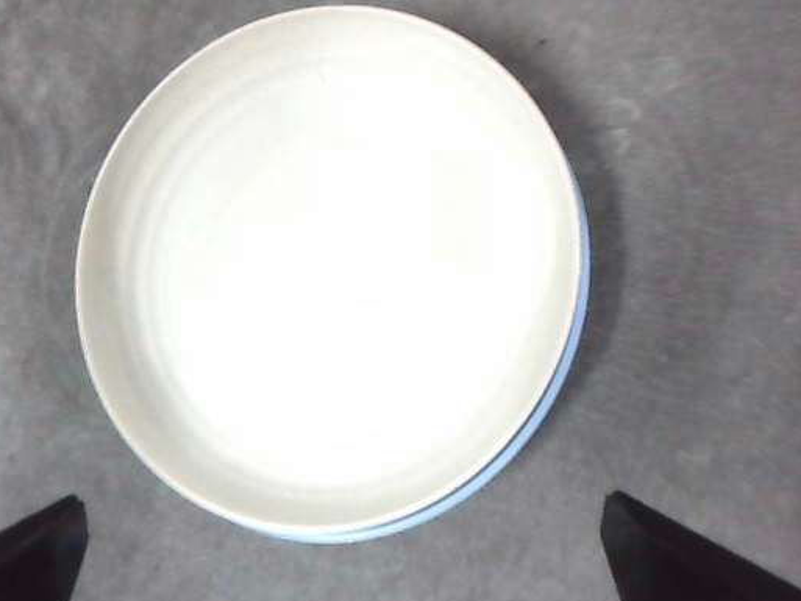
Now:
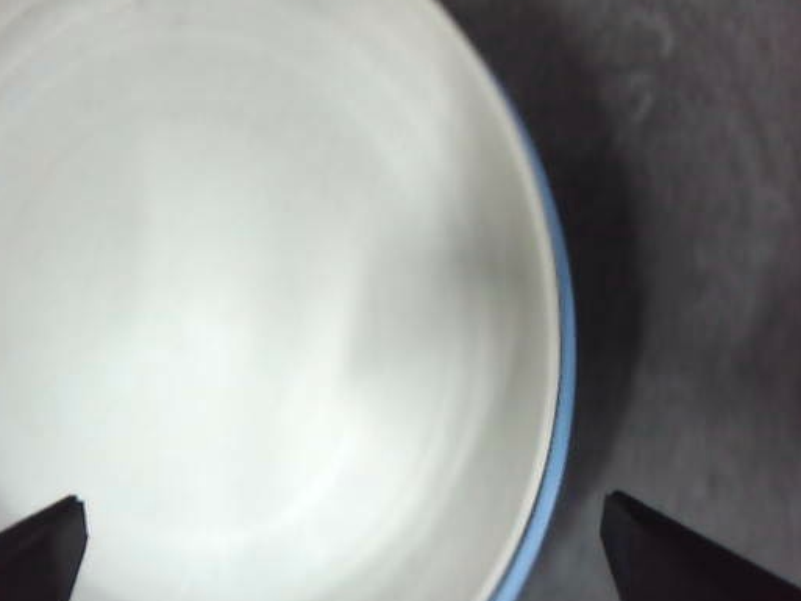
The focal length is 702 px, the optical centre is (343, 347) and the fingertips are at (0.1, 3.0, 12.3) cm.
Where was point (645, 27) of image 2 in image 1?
[623, 106]
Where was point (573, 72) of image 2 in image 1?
[583, 128]
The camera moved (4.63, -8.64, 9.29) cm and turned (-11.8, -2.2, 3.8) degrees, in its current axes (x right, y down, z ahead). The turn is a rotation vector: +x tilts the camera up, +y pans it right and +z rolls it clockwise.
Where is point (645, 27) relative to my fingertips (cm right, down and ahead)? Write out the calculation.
Match in image 1: (623, 106)
Lens distortion: small
Without the rotation = (623, 106) rotated by (11.8, 2.2, -3.8) degrees = (662, -99)
Shift in y = -99 - 27 = -126 px
Pixels from centre = -99 - 347 = -446 px
Depth = (focal length × move down - pixels from centre × move ahead) / shift = (702 × (-8.64) - (-446) × 9.29) / (-126) = (-6065.28 - (-4143.34)) / (-126) = -1921.94 / (-126) = 15.3 cm
Right of the camera = (x - centre x) × depth / focal length = (645 - 343) × 15.3 / 702 = 6.6 cm
Down from the camera = (y - centre y) × depth / focal length = (27 - 347) × 15.3 / 702 = -7.0 cm
From the fingertips = (right, down, depth) - fingertips = (6.6, -7.0, 15.3) - (0.1, 3.0, 12.3) = (6.5, -10.0, 3.0) cm
If I closed now, would that point be between the fingertips? no
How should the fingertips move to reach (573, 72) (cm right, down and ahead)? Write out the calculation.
Match in image 1: (583, 128)
Lens distortion: small
Without the rotation = (583, 128) rotated by (11.8, 2.2, -3.8) degrees = (616, -68)
Shift in y = -68 - 72 = -140 px
Pixels from centre = -68 - 347 = -415 px
Depth = (focal length × move down - pixels from centre × move ahead) / shift = (702 × (-8.64) - (-415) × 9.29) / (-140) = (-6065.28 - (-3855.35)) / (-140) = -2209.93 / (-140) = 15.8 cm
Right of the camera = (x - centre x) × depth / focal length = (573 - 343) × 15.8 / 702 = 5.2 cm
Down from the camera = (y - centre y) × depth / focal length = (72 - 347) × 15.8 / 702 = -6.2 cm
From the fingertips = (right, down, depth) - fingertips = (5.2, -6.2, 15.8) - (0.1, 3.0, 12.3) = (5.1, -9.2, 3.5) cm
If I closed now, would that point be between the fingertips? no
